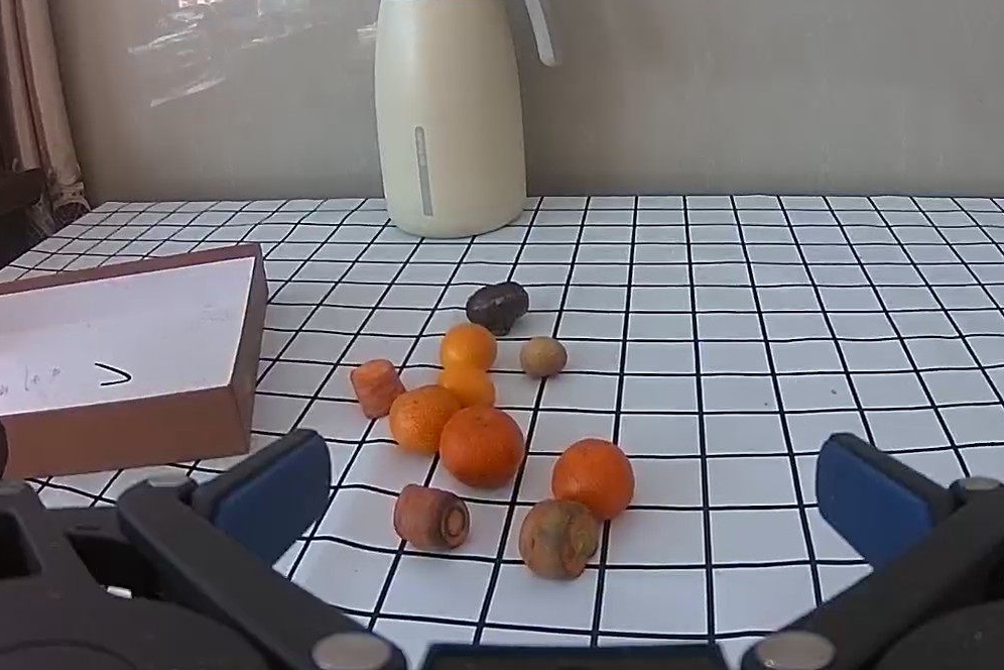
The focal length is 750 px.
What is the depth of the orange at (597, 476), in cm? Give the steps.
True size: about 3.8 cm
Endpoints: (557, 458), (633, 493)
Size in the image = sqrt((633 - 557)^2 + (493 - 458)^2) = 84 px
Depth = focal length * true size / size in the image = 750 * 3.8 / 84 = 33.9 cm
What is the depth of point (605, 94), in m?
0.723
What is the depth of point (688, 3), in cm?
67.9
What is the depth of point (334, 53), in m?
0.737
